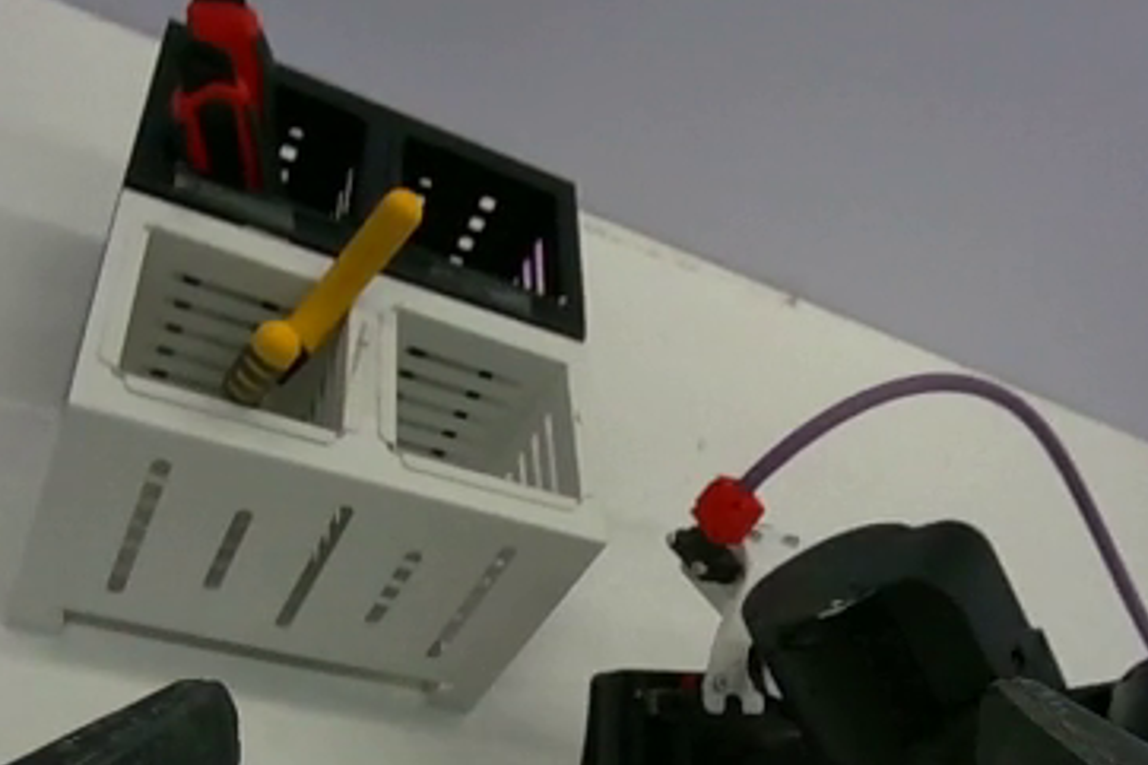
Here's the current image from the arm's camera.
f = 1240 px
With the gripper camera view in mind, would the white slotted container seen at 394,518 be wider than 30 cm? No.
Which way should someone move the white slotted container seen at 394,518 so it appears centred left-to-right in the photo, with the camera unchanged? Right.
what move in the camera's directions, left/right, up/down and forward/back, gets the black container seen at 499,239 to where the white slotted container seen at 394,518 is? Left: 1.7 cm, down: 13.6 cm, back: 15.1 cm.
